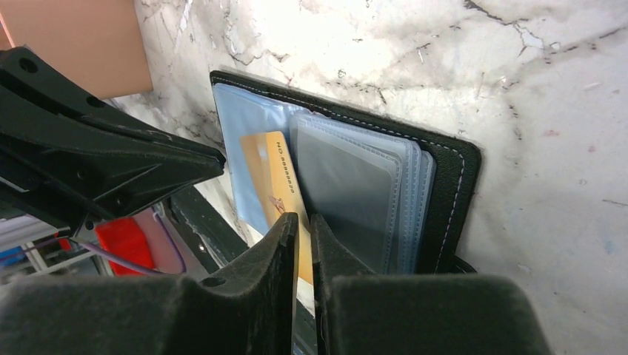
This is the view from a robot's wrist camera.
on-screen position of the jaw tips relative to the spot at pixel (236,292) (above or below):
above
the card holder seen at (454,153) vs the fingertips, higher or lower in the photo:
higher
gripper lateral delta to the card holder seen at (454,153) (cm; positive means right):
4.6
